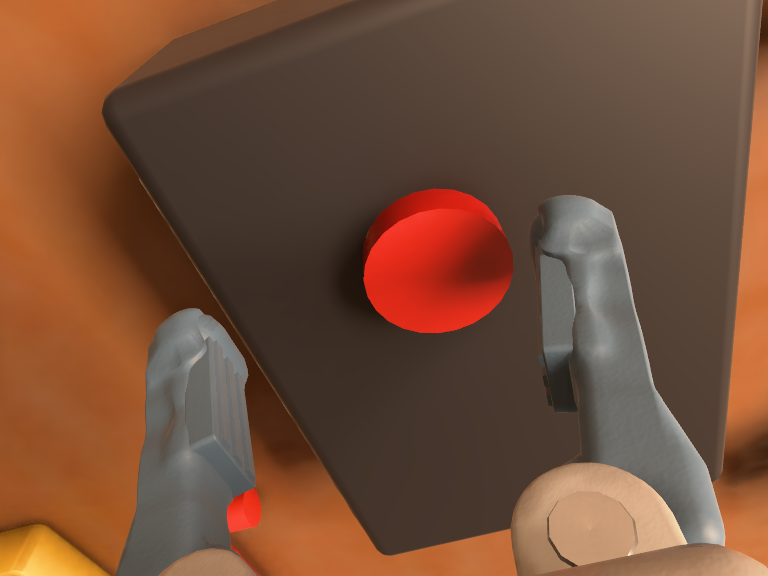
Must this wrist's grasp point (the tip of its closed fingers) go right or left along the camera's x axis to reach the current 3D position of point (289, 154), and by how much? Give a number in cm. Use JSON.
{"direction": "left", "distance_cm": 1.9}

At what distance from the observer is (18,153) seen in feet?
0.584

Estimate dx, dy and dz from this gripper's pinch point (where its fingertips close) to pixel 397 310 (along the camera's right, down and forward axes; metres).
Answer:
(0.005, 0.004, 0.013)

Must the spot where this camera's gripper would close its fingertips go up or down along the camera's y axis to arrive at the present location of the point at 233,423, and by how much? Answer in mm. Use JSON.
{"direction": "down", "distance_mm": 24}

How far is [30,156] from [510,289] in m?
0.160

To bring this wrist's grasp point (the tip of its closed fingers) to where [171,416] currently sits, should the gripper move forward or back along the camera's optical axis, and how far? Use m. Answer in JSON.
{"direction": "back", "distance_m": 0.021}

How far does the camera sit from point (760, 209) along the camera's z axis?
0.207 m

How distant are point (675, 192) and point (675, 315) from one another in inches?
1.60

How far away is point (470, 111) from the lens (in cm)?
11.8

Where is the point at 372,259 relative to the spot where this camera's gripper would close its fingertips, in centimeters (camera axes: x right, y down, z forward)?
(-0.1, -0.8, 0.4)

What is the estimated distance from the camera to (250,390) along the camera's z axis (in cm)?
24.7

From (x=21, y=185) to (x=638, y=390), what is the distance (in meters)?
0.198

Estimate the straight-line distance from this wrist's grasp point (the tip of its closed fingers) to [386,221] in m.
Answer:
0.017

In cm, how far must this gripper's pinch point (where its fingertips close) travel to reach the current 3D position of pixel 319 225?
2.3

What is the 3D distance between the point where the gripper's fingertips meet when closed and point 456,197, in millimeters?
29

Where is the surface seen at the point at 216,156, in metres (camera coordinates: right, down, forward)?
(-0.037, -0.029, 0.121)

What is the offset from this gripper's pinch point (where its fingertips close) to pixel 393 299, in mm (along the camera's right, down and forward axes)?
(4, 2, 11)

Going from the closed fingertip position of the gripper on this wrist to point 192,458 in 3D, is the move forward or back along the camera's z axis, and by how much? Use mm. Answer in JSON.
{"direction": "back", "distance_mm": 32}

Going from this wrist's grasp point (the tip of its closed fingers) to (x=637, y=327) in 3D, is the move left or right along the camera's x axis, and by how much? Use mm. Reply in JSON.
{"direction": "right", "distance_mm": 40}

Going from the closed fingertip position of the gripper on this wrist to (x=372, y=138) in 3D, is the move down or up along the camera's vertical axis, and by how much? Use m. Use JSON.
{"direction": "up", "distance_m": 0.034}
